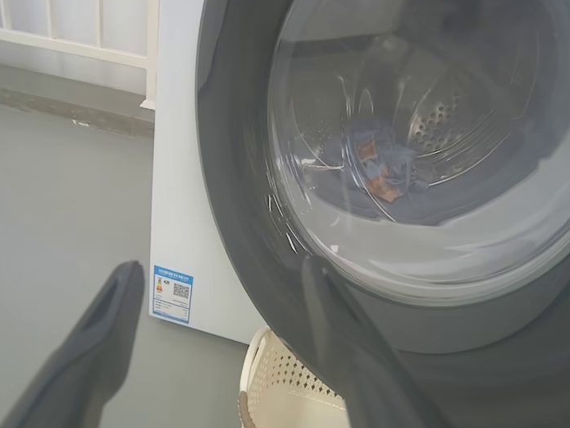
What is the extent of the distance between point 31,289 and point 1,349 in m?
0.144

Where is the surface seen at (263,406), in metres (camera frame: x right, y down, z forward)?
(-0.031, 0.299, 0.607)

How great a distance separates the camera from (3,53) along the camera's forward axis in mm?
1419

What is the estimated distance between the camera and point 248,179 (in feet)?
1.615

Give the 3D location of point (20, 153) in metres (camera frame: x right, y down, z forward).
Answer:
(-0.780, -0.182, 1.105)

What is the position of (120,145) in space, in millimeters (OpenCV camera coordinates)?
(-541, -226, 1287)

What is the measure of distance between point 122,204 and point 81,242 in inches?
7.40

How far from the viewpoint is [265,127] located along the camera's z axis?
480 mm

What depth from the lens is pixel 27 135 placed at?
3.973ft

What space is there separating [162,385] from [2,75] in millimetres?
1442

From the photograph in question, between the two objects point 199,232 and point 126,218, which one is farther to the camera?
point 126,218

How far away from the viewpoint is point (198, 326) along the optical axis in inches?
26.42

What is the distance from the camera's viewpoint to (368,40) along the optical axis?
451 mm

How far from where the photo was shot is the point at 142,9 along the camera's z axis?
4.165 feet

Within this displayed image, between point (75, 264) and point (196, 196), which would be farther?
point (75, 264)

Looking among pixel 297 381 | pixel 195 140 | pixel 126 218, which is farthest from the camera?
pixel 126 218

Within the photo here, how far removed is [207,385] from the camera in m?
0.610

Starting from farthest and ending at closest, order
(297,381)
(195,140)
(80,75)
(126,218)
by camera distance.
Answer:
(80,75), (126,218), (297,381), (195,140)

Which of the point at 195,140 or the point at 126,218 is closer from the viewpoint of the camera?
the point at 195,140

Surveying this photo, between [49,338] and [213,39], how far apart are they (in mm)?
534

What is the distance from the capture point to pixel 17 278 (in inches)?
27.74

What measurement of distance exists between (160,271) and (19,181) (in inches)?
25.27

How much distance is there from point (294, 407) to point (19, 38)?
5.032ft
